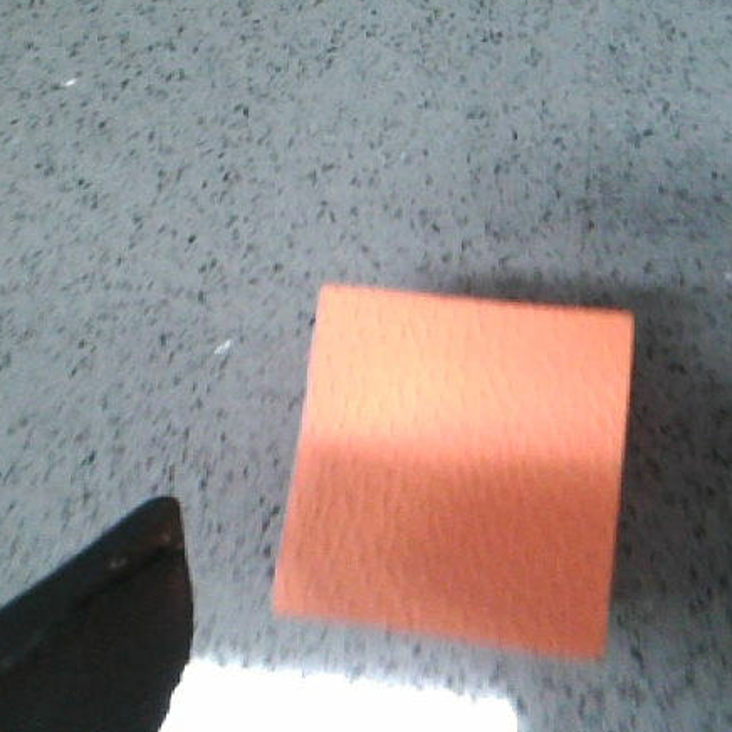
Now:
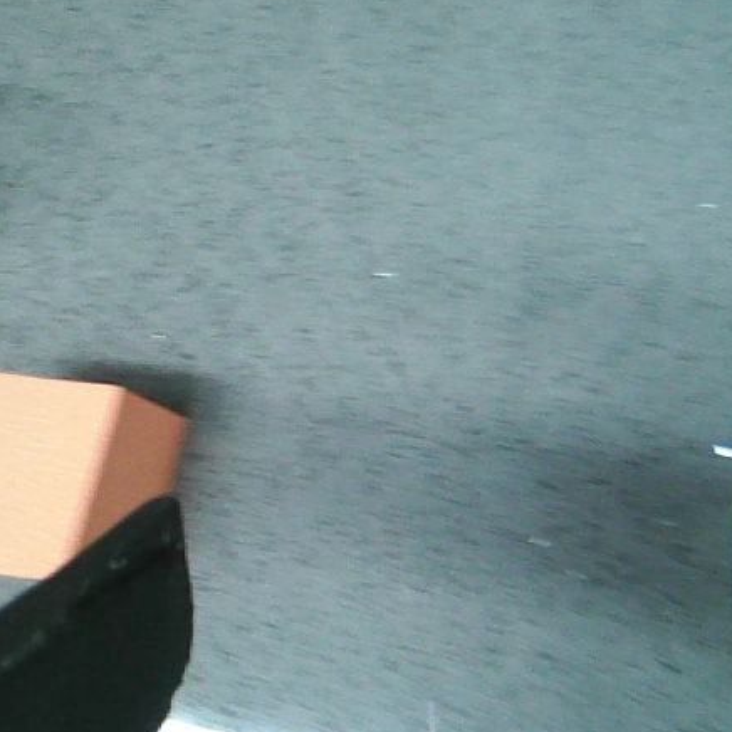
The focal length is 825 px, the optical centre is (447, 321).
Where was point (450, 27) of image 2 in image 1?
out of view
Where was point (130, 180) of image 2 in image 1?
out of view
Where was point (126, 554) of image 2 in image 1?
on the gripper
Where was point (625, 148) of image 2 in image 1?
out of view
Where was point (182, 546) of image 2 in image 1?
on the gripper
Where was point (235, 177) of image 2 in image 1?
out of view
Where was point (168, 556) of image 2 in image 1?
on the gripper
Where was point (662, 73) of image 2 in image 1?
out of view
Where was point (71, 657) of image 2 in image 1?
on the gripper
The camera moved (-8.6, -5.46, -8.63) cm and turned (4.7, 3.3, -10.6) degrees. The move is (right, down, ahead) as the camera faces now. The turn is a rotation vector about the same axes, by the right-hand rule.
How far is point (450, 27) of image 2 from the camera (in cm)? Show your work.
Same point in image 1: out of view, so can't triangulate
Depth ≈ 36.9 cm
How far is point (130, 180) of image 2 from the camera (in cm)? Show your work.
Same point in image 1: out of view, so can't triangulate
Depth ≈ 34.7 cm
